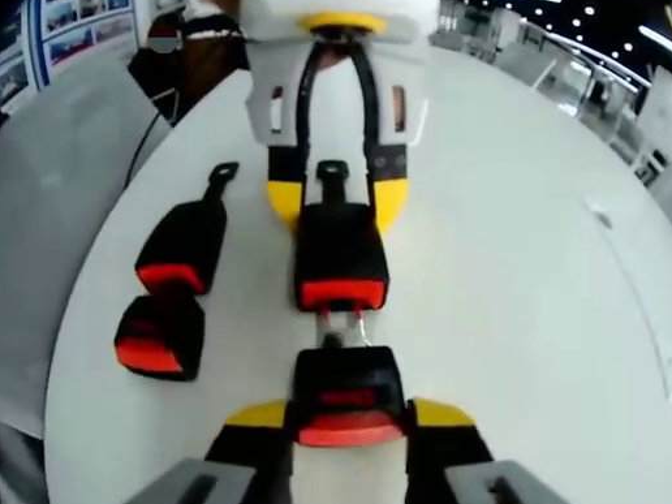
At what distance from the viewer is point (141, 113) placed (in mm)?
292

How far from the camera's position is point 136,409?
11.3cm

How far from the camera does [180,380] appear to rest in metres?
0.120

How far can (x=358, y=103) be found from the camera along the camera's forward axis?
385 millimetres

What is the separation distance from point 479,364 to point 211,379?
0.521 feet

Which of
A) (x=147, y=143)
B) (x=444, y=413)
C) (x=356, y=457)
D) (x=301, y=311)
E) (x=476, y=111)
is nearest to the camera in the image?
(x=444, y=413)

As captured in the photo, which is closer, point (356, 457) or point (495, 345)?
point (356, 457)

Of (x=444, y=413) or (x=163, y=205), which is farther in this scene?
(x=163, y=205)

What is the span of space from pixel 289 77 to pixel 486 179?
0.795 feet

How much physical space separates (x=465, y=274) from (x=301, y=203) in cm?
12.4

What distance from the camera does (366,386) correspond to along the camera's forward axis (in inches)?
4.24

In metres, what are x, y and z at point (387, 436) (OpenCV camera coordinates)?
(0.023, 0.080, 0.099)

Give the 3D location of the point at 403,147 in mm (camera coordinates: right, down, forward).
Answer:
(37, -59, 143)

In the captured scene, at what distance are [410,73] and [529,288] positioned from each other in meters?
0.175

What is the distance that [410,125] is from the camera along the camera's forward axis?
13.6 cm

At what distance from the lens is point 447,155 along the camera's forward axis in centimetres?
29.2

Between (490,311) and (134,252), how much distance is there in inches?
11.06

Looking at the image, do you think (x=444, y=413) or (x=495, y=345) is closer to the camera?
(x=444, y=413)

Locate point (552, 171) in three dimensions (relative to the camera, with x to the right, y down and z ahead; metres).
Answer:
(0.331, -0.135, 0.315)

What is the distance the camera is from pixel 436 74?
1.980 feet

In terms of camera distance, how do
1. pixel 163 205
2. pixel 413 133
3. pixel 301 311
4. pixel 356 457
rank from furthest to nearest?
pixel 163 205 → pixel 301 311 → pixel 413 133 → pixel 356 457

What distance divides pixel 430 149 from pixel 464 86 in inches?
17.73

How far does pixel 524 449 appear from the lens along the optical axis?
0.103 meters
